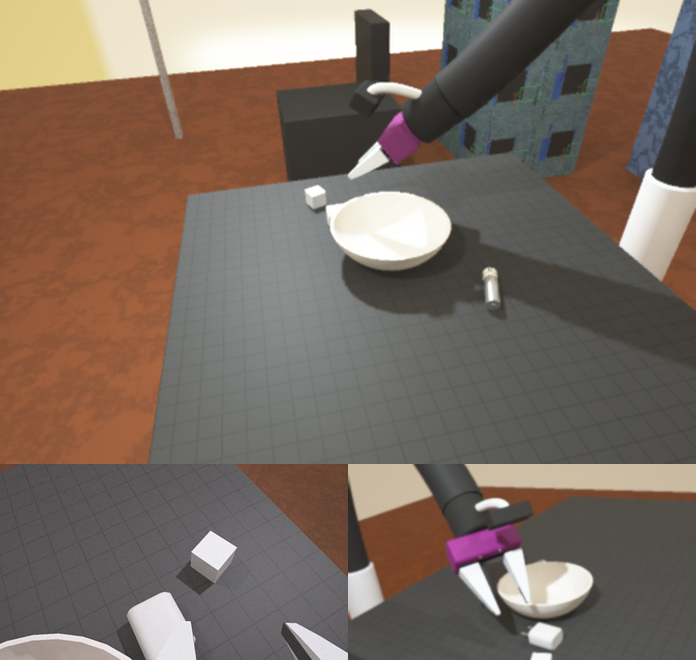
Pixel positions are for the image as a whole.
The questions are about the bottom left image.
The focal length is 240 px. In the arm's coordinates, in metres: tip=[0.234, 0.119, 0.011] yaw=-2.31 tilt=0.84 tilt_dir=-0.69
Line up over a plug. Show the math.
Plug: pixel (154, 623)
Going straight down, the gripper lands at: (217, 648)
Offset right in the image ≈ -0.047 m
Offset up in the image ≈ 0.013 m
Image right, in the arm's axes = (cos(yaw), sin(yaw)) = (cos(-2.31), sin(-2.31)) = (-0.674, -0.739)
Image up, in the arm's axes = (-sin(yaw), cos(yaw)) = (0.739, -0.674)
Move = offset right × image right + offset up × image up = -0.047 × (-0.674, -0.739) + 0.013 × (0.739, -0.674) = (0.041, 0.026) m
Target = tip + move = (0.234, 0.119) + (0.041, 0.026) = (0.275, 0.145) m
Distance to move = √(0.041² + 0.026²) = 0.049 m
Lined up before the move (within 0.02 m)? 0.049 ≥ 0.02, so no
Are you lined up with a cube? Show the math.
Cube: pixel (212, 556)
Going straight down, the gripper lands at: (217, 648)
Offset right in the image ≈ -0.003 m
Offset up in the image ≈ 0.065 m
Image right, in the arm's axes = (cos(yaw), sin(yaw)) = (cos(-2.31), sin(-2.31)) = (-0.674, -0.739)
Image up, in the arm's axes = (-sin(yaw), cos(yaw)) = (0.739, -0.674)
Move = offset right × image right + offset up × image up = -0.003 × (-0.674, -0.739) + 0.065 × (0.739, -0.674) = (0.050, -0.042) m
Target = tip + move = (0.234, 0.119) + (0.050, -0.042) = (0.284, 0.077) m
Distance to move = √(0.050² + (-0.042)²) = 0.065 m
Lined up (within 0.02 m)? 0.065 ≥ 0.02, so no
